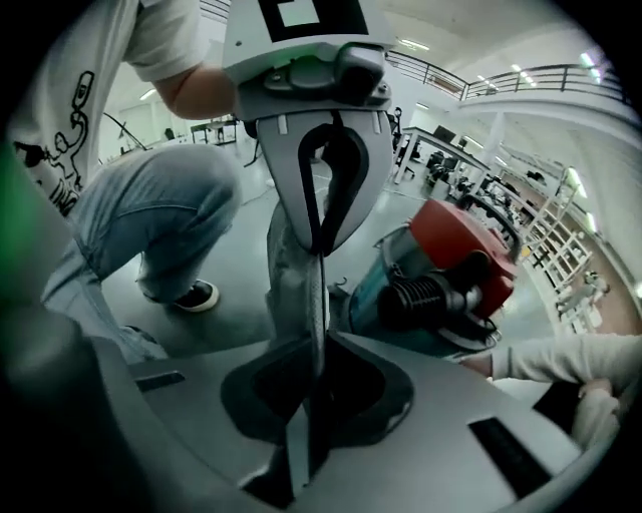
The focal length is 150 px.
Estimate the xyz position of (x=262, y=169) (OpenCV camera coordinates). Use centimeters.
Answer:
(-57.9, -85.6, 128.9)

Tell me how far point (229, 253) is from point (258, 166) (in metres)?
1.22

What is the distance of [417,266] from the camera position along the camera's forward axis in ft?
0.74

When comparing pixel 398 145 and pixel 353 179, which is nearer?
pixel 353 179

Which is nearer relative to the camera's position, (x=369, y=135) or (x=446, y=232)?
(x=369, y=135)

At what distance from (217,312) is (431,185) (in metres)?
3.10

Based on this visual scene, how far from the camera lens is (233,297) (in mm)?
481

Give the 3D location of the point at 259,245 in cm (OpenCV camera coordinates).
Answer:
(-28.3, -5.6, 65.2)

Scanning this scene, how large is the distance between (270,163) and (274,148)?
1.1 centimetres

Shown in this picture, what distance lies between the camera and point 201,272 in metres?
0.52

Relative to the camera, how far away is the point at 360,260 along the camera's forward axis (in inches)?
26.73

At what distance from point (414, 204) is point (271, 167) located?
1.60 m

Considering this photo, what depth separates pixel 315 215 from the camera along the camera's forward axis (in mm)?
109

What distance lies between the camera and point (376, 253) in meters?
0.72

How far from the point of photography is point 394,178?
68.94 inches

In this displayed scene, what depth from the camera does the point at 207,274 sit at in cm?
52.2

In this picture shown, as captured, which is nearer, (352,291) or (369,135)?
(369,135)
